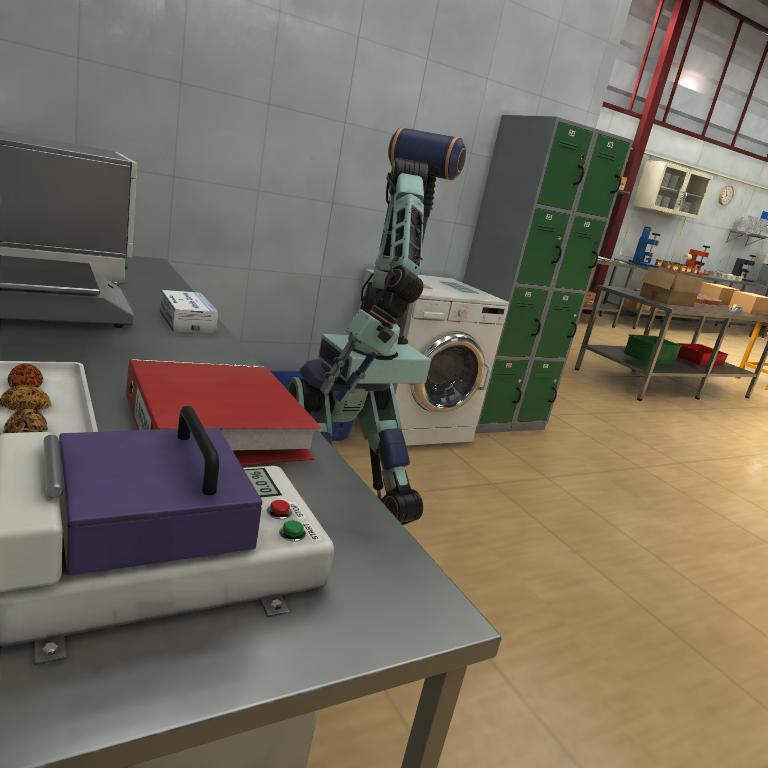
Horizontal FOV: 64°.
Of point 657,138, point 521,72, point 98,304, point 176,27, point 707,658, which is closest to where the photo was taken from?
point 98,304

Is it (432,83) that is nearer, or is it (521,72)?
(432,83)

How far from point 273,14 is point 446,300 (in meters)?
1.512

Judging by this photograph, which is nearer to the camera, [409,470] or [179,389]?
[179,389]

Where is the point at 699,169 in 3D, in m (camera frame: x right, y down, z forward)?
(4.683, -3.184, 9.042)

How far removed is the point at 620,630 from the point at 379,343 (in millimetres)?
1542

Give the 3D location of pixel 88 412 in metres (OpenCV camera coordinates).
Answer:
(-0.529, 0.051, 1.091)

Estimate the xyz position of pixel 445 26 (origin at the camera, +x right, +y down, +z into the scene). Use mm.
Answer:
(315, -1831, 3120)

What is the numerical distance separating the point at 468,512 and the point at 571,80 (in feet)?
8.606

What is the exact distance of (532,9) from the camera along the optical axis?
10.875ft

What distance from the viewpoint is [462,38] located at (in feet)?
10.456

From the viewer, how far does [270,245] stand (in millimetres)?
3114

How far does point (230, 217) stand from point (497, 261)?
1.502 metres

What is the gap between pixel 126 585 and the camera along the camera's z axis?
646mm

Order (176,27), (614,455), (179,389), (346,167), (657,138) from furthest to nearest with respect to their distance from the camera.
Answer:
(657,138) → (614,455) → (346,167) → (176,27) → (179,389)

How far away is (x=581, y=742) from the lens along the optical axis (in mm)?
1693

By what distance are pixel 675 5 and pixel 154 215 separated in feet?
26.021

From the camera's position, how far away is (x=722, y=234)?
390.33 inches

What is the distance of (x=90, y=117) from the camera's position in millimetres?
2544

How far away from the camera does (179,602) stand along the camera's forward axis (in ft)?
2.252

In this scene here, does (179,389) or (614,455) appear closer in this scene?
(179,389)

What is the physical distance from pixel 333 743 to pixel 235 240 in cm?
227.6

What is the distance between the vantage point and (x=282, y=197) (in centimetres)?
305.1
